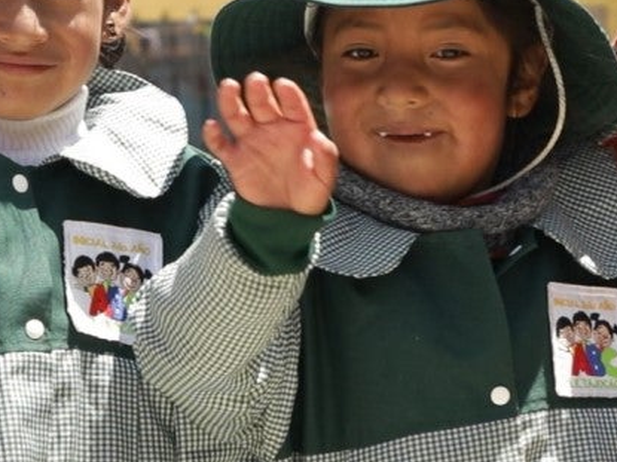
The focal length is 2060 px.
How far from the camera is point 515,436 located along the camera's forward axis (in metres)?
2.32

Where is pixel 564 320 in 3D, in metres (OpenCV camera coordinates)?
(0.30, 0.10, 2.41)

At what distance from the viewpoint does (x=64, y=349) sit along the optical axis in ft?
7.65

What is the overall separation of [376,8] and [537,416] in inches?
20.9

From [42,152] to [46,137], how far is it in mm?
23

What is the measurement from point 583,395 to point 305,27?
2.11ft

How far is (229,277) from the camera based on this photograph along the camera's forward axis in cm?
218

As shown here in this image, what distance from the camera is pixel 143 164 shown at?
2.45 meters

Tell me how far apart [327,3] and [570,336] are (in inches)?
18.8

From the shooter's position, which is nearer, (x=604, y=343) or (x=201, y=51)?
(x=604, y=343)

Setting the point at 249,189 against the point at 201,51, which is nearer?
the point at 249,189

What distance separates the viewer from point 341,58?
8.32 feet

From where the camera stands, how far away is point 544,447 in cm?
233

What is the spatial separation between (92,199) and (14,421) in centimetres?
30

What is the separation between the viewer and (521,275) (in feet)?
7.97

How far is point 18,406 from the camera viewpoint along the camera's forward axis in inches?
89.7

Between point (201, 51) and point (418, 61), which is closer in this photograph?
point (418, 61)

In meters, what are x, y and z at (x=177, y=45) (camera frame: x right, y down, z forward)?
(-0.60, -0.86, 9.57)

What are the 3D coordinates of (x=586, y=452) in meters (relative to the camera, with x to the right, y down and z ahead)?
(0.32, 0.25, 2.34)

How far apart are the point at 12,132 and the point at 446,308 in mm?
557

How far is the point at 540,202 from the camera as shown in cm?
247
